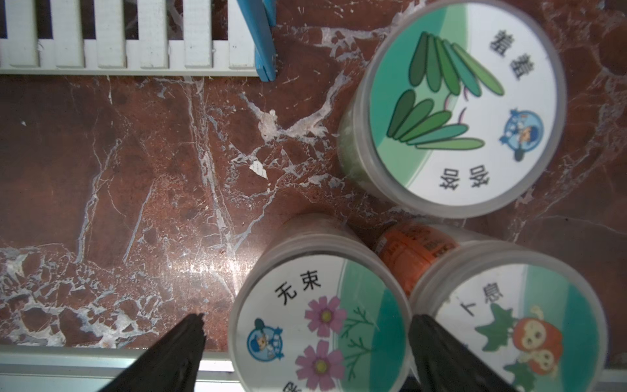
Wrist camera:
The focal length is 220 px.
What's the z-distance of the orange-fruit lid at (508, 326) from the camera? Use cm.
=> approximately 9.7cm
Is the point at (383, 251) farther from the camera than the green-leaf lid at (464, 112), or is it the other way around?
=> the point at (383, 251)
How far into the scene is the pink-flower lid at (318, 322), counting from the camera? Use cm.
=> approximately 9.8cm
